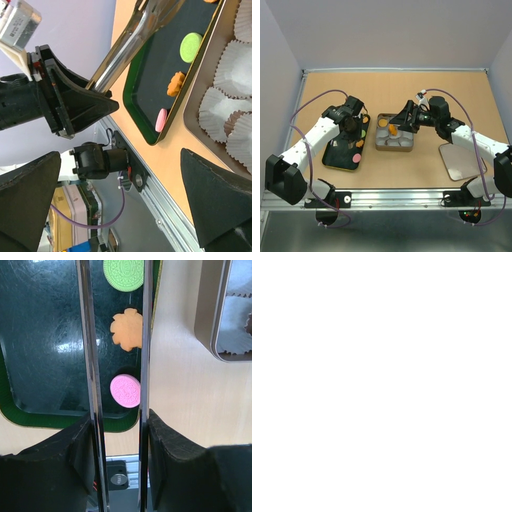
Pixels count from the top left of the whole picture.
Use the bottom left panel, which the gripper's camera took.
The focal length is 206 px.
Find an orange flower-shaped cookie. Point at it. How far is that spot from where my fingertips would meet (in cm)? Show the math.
Where the fingertips would meet: pixel (122, 411), depth ≈ 14.9 cm
Orange flower-shaped cookie: pixel (127, 328), depth ≈ 21.4 cm
Forward = object depth - fingertip depth = 21.4 - 14.9 = 6.5 cm
Right of the fingertips ≈ 0.3 cm
Down from the fingertips ≈ -7.9 cm
Distance = √(forward² + right² + down²) = √(6.5² + 0.3² + (-7.9)²) = 10.2 cm
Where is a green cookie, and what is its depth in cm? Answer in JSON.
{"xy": [126, 273], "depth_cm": 19.4}
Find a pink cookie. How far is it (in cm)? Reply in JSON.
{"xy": [126, 390], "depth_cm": 25.3}
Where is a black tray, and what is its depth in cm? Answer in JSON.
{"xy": [39, 338], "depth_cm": 23.5}
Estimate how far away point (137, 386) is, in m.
0.245
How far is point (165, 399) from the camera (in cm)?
28.5
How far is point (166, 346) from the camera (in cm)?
24.7
